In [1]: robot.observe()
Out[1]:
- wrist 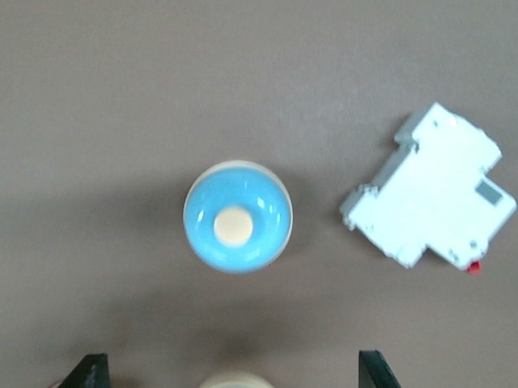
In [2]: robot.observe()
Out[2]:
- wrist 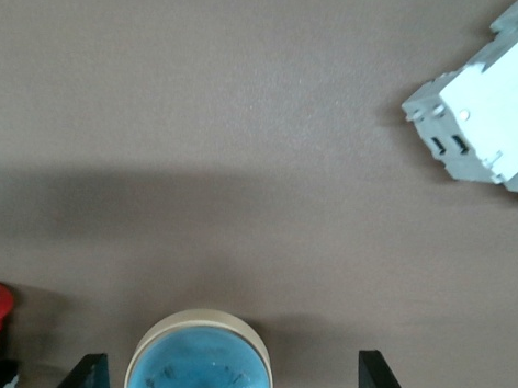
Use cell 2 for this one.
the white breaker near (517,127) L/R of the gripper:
right
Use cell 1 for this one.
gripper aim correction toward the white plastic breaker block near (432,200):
right by 9.9 centimetres / up by 5.6 centimetres
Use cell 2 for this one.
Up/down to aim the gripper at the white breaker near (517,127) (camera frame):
up
